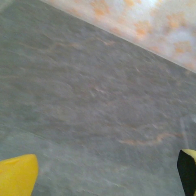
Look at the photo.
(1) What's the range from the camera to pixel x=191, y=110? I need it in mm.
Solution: 428 mm
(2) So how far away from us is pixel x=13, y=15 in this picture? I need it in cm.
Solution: 40.4 cm
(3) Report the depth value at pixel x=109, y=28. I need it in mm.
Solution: 494 mm
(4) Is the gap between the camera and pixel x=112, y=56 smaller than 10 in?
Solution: no
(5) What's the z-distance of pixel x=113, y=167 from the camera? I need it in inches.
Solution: 11.5 in
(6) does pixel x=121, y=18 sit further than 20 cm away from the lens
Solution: yes
